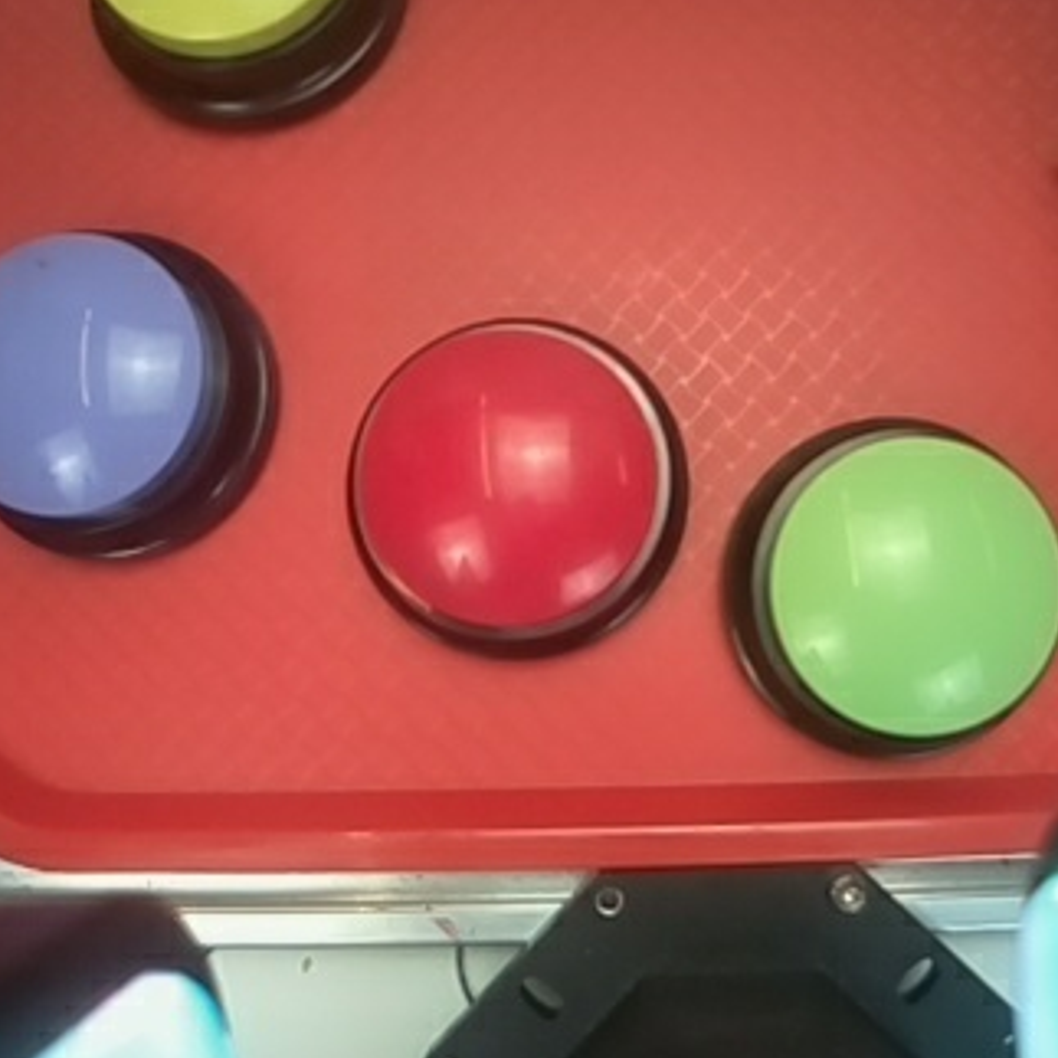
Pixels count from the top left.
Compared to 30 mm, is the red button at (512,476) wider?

Yep.

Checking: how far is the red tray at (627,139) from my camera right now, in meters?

Roughly 0.294 m from the viewpoint.

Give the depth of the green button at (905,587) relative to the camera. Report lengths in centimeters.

Estimated at 25.3 cm.

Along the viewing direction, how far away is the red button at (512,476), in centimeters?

Its depth is about 25.1 cm.

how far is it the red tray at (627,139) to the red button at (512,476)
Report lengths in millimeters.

Roughly 109 mm in a straight line.

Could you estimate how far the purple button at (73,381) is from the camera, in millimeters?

That's 252 mm.

